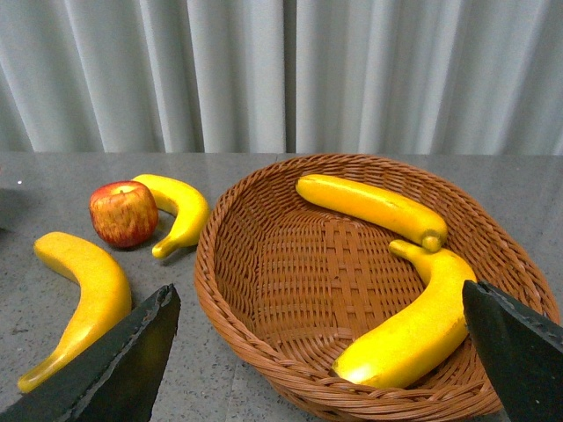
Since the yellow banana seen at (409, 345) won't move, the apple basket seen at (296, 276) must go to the right in the image to meet it.
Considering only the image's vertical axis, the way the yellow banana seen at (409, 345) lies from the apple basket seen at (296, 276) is down.
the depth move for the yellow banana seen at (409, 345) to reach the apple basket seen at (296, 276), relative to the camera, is farther
